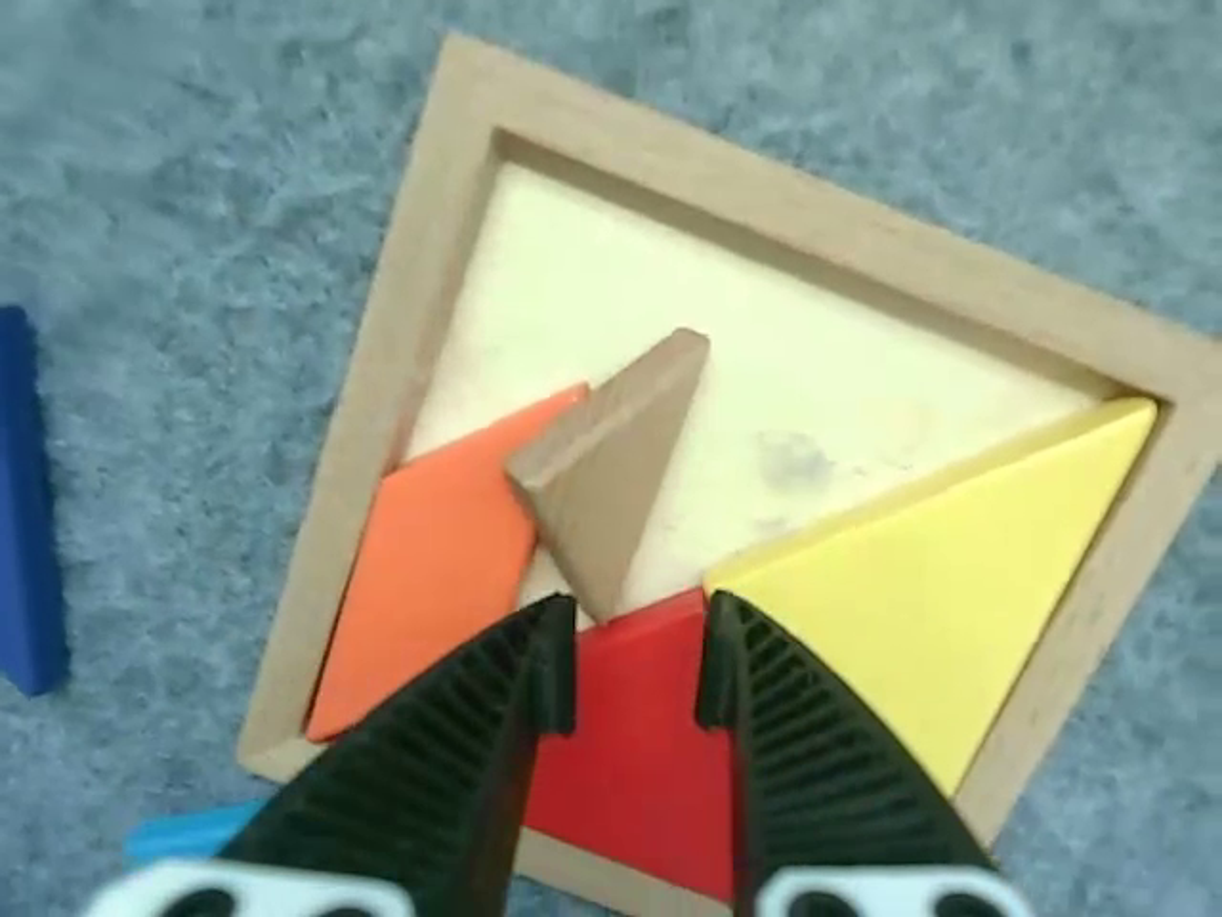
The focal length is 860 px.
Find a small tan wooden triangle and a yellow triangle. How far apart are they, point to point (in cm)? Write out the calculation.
Small tan wooden triangle: pixel (611, 469), depth ≈ 12.2 cm
Yellow triangle: pixel (955, 595), depth ≈ 12.7 cm
Gap across the image ≈ 5.4 cm
Depth gap = 12.7 − 12.2 = 0.5 cm
Distance = √(gap across the image² + depth gap²) = √(5.4² + 0.5²) = 5.4 cm
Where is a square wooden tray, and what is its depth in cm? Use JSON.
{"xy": [802, 237], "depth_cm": 11.7}
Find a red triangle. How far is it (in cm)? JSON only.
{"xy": [640, 747], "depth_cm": 13.7}
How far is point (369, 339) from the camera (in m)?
0.13
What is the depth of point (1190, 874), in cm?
14.5
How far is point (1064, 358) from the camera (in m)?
0.12
